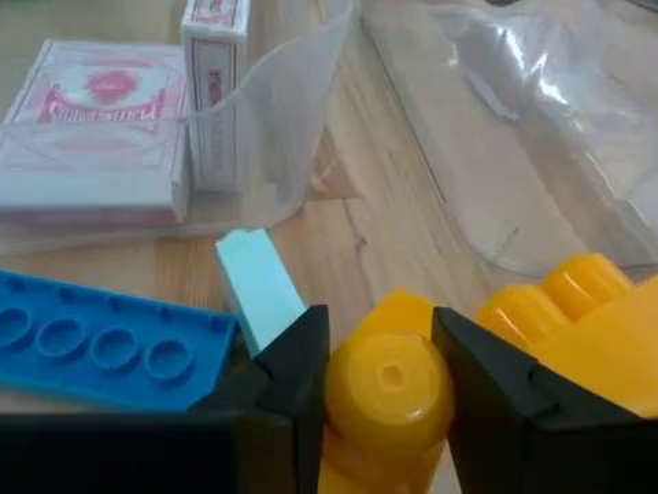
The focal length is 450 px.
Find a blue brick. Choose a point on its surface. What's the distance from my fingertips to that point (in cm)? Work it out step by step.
Where the fingertips would meet: at (382, 324), depth ≈ 10.9 cm
Blue brick: at (3, 328), depth ≈ 13.1 cm
Forward = object depth − fingertip depth = 13.1 − 10.9 = 2.2 cm
Right of the fingertips ≈ -11.1 cm
Down from the fingertips ≈ 0.5 cm
Straight-line distance = √(forward² + right² + down²) = √(2.2² + (-11.1)² + 0.5²) = 11.3 cm
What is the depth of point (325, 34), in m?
0.123
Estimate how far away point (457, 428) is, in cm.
8.5
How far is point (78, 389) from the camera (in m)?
0.123
